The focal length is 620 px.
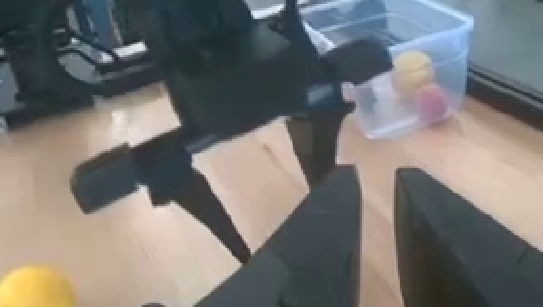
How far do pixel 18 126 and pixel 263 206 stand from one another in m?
0.40

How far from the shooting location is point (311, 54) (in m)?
0.31

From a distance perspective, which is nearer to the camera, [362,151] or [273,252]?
[273,252]

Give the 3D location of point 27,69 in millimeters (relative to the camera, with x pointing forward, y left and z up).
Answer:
(718, 273, 96)

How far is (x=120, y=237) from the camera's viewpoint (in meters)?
0.49

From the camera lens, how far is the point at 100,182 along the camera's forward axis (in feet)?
1.05

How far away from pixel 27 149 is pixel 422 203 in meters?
0.65

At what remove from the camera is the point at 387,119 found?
0.53m

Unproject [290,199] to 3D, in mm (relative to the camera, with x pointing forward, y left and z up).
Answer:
(486, -16, -35)

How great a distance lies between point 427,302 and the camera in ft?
0.28

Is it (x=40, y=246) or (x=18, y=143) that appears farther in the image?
(x=18, y=143)

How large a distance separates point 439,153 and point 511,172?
65 mm

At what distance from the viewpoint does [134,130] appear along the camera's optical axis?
0.66 m

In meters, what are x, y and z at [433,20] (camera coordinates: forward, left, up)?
(0.594, -0.161, 0.132)

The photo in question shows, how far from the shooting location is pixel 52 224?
1.730 ft

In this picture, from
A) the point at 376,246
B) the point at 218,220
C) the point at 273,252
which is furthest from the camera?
the point at 376,246

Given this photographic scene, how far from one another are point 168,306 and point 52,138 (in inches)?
14.06

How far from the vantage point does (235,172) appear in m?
0.54

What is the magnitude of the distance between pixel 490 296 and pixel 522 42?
3.00 metres

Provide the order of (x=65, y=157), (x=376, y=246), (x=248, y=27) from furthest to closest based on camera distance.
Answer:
(x=65, y=157) → (x=376, y=246) → (x=248, y=27)

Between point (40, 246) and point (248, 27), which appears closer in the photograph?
point (248, 27)

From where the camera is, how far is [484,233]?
0.08 meters

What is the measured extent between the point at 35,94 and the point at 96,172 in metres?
0.47
